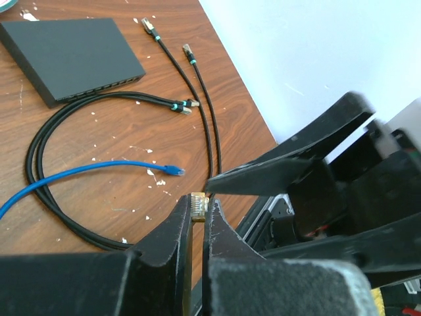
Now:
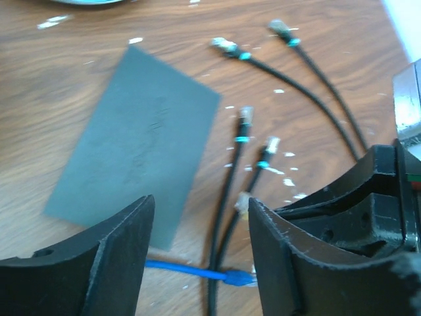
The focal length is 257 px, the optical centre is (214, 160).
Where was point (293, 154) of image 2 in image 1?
[152, 151]
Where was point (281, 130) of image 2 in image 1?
[140, 132]
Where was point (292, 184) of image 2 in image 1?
[153, 173]
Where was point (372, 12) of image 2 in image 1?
[214, 50]
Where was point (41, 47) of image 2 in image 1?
out of view
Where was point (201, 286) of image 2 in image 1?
hidden
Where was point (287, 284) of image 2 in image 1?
on the gripper
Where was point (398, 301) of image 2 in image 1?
on the gripper
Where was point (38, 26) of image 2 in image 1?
out of view
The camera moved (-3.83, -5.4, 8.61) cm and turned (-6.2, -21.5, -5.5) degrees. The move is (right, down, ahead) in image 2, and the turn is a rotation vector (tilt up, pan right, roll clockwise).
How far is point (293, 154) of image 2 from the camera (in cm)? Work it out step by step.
Same point in image 1: (152, 151)
Lens distortion: small
Corrected for the turn = (152, 151) rotated by (6.2, 21.5, 5.5) degrees = (252, 122)
Shift in x = 252 − 293 = -41 px
Pixels from centre = 252 − 214 = 38 px
Depth = (focal length × move right − pixels from centre × move ahead) / shift = (257 × (-3.83) − 38 × 8.61) / (-41) = (-984.31 − 327.18) / (-41) = -1311.49 / (-41) = 32.0 cm
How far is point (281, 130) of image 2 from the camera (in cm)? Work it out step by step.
Same point in image 1: (140, 132)
Lens distortion: small
Corrected for the turn = (140, 132) rotated by (6.2, 21.5, 5.5) degrees = (242, 102)
Shift in x = 242 − 281 = -39 px
Pixels from centre = 242 − 214 = 28 px
Depth = (focal length × move right − pixels from centre × move ahead) / shift = (257 × (-3.83) − 28 × 8.61) / (-39) = (-984.31 − 241.08) / (-39) = -1225.39 / (-39) = 31.4 cm
